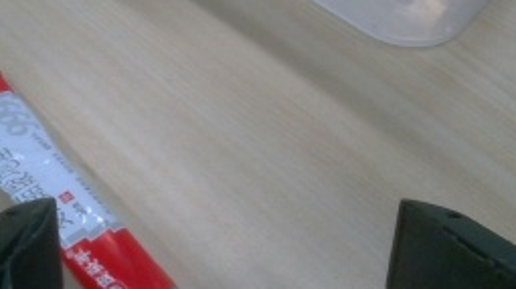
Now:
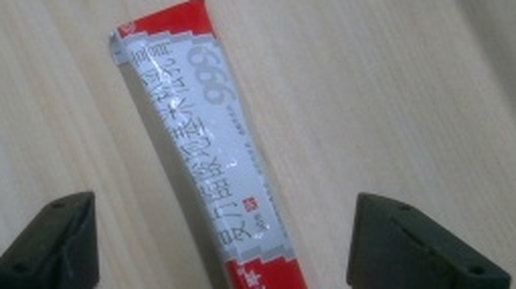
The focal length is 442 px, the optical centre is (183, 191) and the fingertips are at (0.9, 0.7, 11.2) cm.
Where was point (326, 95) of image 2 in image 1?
[128, 106]
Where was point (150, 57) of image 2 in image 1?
out of view
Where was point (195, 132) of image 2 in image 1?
[2, 159]
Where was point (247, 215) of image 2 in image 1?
[65, 206]
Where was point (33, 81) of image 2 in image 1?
out of view
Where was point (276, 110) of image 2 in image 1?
[88, 131]
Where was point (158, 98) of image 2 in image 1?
out of view
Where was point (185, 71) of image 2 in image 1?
out of view
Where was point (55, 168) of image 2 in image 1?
out of view
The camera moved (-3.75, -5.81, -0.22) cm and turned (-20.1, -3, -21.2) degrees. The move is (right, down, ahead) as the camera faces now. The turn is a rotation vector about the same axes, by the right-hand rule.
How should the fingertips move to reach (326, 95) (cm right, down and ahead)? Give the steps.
In image 1: (128, 106)
Lens distortion: small
Without the rotation = (128, 106) rotated by (20.1, 3, 21.2) degrees = (216, -83)
Shift in y = -83 - 95 = -178 px
Pixels from centre = -83 - 191 = -274 px
Depth = (focal length * move down - pixels from centre * move ahead) / shift = (442 * (-5.81) - (-274) * (-0.22)) / (-178) = (-2568.02 - 60.28) / (-178) = -2628.3 / (-178) = 14.8 cm
Right of the camera = (x - centre x) * depth / focal length = (326 - 183) * 14.8 / 442 = 4.8 cm
Down from the camera = (y - centre y) * depth / focal length = (95 - 191) * 14.8 / 442 = -3.2 cm
Offset = (right, down, depth) - fingertips = (4.8, -3.2, 14.8) - (0.9, 0.7, 11.2) = (3.9, -3.9, 3.6) cm
Between the fingers? no
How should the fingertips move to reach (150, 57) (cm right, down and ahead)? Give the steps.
In image 1: out of view, so can't triangulate
Estimated depth ≈ 13.4 cm
Right of the camera = (x - centre x) * depth / focal length = (150 - 183) * 13.4 / 442 = -1.0 cm
Down from the camera = (y - centre y) * depth / focal length = (57 - 191) * 13.4 / 442 = -4.1 cm
Offset = (right, down, depth) - fingertips = (-1.0, -4.1, 13.4) - (0.9, 0.7, 11.2) = (-1.9, -4.8, 2.2) cm
Between the fingers? no
